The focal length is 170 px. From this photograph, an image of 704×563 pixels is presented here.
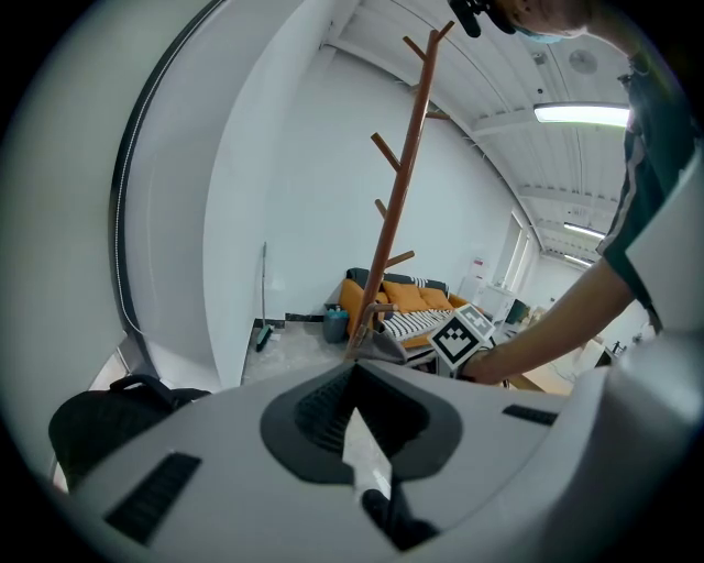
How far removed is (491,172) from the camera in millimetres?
1808

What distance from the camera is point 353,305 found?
136.2 centimetres

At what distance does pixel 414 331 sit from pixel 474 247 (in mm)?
1910

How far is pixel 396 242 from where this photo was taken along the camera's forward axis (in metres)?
1.630

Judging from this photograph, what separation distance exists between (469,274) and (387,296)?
1.686 m

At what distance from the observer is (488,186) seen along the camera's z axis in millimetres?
1884

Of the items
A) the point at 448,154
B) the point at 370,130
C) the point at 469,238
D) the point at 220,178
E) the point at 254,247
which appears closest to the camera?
the point at 220,178

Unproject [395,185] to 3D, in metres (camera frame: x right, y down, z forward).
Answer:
(0.092, -0.211, 0.326)

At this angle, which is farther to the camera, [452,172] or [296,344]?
[452,172]

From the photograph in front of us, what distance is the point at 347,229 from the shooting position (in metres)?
1.402

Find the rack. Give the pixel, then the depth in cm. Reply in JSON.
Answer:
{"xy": [400, 186], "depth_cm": 32.0}

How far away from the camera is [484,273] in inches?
83.14

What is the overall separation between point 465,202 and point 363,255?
1600 millimetres

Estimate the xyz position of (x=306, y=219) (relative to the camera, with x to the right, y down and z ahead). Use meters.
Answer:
(-0.369, -0.498, 1.242)

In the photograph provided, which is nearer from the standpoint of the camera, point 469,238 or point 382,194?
point 382,194

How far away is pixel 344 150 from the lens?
1.135 metres

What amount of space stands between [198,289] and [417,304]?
163.4 centimetres

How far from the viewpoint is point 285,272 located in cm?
133.6
